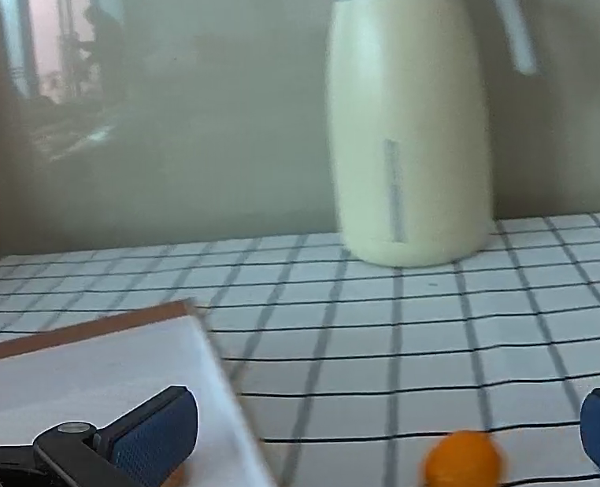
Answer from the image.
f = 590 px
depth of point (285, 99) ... 576 mm
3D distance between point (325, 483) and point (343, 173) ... 276 mm
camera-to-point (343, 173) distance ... 469 mm
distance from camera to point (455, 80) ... 424 mm
